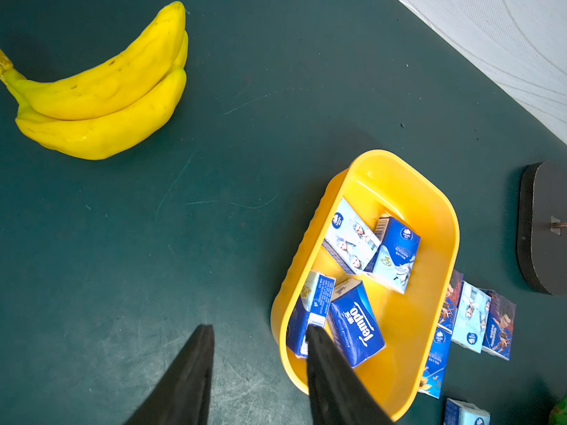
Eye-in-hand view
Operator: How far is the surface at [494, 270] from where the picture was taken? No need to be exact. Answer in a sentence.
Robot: I'd say 0.41 meters.
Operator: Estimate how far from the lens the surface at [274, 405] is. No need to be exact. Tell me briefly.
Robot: Roughly 0.27 meters from the viewpoint.
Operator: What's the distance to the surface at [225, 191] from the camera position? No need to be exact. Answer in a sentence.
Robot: That's 0.27 meters.
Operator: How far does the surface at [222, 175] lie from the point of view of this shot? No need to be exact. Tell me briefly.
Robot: Looks like 0.27 meters.
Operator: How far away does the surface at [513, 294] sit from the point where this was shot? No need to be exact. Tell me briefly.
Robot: 0.42 meters.
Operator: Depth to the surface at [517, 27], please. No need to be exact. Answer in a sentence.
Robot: Its depth is about 0.40 meters.
